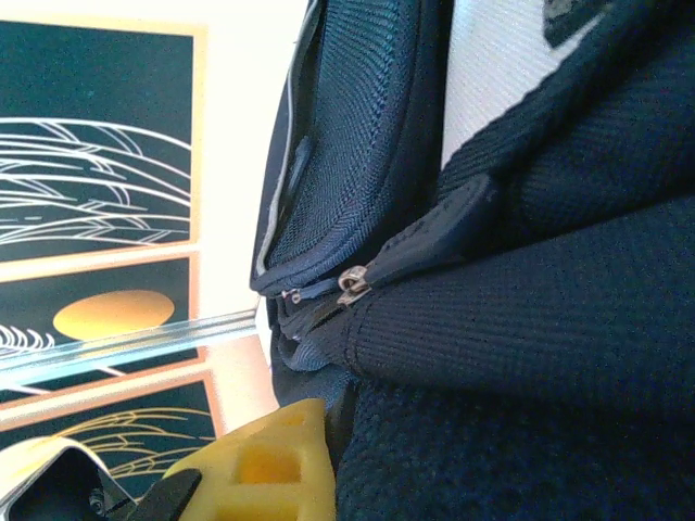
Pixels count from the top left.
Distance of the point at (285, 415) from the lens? approximately 8.1 cm
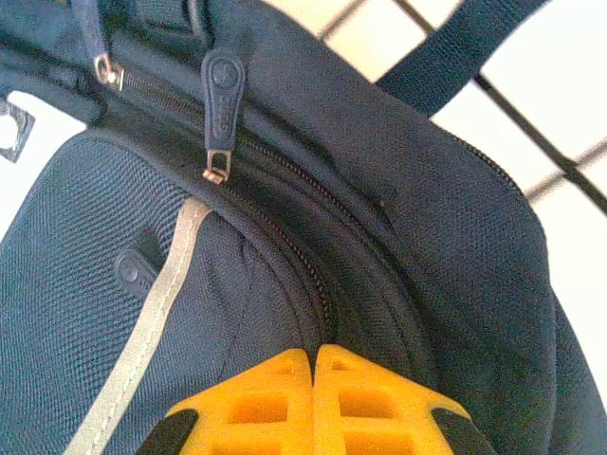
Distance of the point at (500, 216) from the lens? approximately 9.9 cm
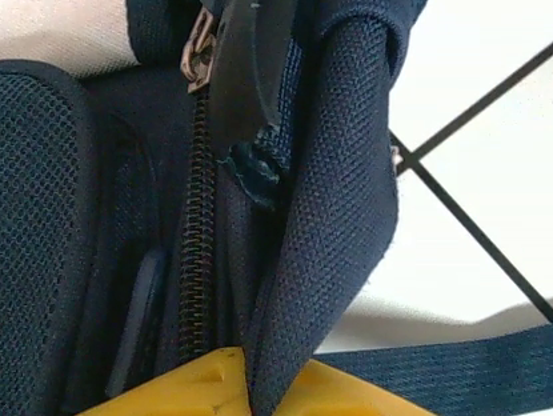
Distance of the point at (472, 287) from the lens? approximately 18.4 cm
